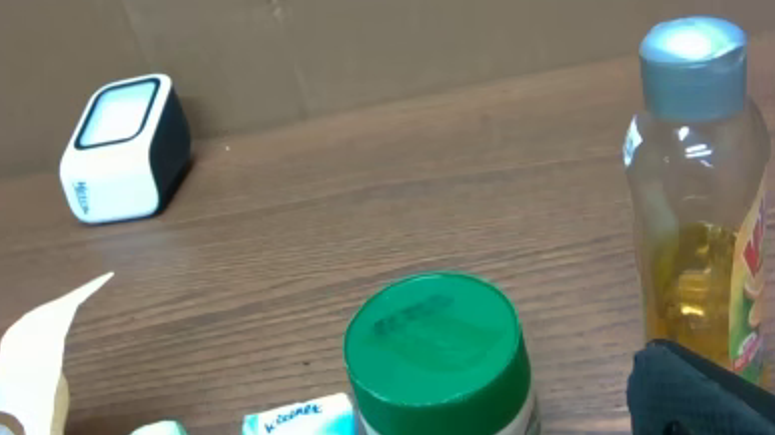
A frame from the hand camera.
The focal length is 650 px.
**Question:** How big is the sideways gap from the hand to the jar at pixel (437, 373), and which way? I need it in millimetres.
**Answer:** Right 39 mm

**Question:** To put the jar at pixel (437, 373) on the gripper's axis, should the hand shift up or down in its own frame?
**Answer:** Down

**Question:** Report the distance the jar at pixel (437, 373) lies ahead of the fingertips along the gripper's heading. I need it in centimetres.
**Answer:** About 9.5 cm

